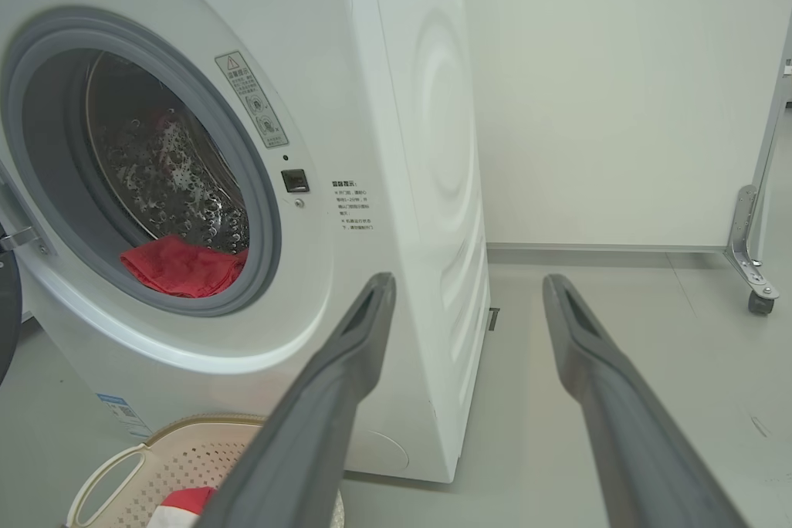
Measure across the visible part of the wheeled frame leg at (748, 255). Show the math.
Physical size ~ 25.3 cm
Endpoints: (737, 201), (760, 314)
Size in pixels = sqrt((760 - 737)**2 + (314 - 201)**2) = 115 px
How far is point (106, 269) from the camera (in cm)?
45.1
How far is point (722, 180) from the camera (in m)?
0.804
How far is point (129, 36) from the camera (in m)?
0.299
